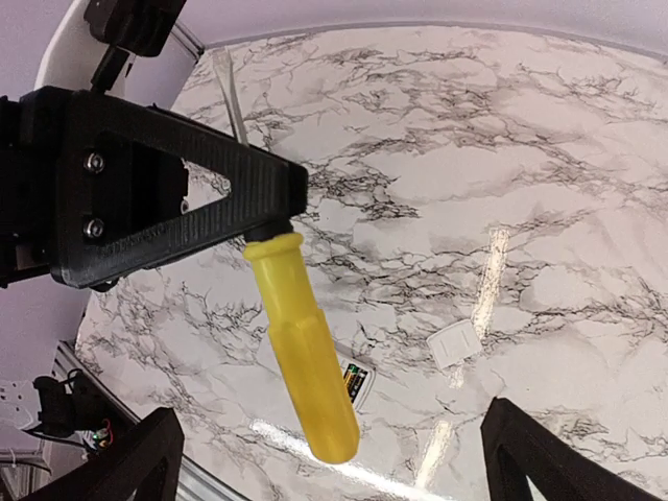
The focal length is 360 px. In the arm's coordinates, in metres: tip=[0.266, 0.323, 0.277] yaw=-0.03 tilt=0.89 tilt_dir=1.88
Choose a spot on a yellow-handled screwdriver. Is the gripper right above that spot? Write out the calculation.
Yellow-handled screwdriver: at (300, 336)
Spot straight below the gripper: (350, 421)
Offset right in the picture ≈ -0.010 m
Offset up in the picture ≈ 0.027 m
Picture right, in the arm's axes = (cos(yaw), sin(yaw)) = (cos(-0.03), sin(-0.03)) = (1.000, -0.030)
Picture up, in the arm's axes = (-sin(yaw), cos(yaw)) = (0.030, 1.000)
Move = offset right × picture right + offset up × picture up = -0.010 × (1.000, -0.030) + 0.027 × (0.030, 1.000) = (-0.009, 0.027) m
New position = tip + move = (0.266, 0.323) + (-0.009, 0.027) = (0.257, 0.350) m
Length of the move = √((-0.009)² + 0.027²) = 0.028 m
Lined up (within 0.02 m)? 0.028 ≥ 0.02, so no
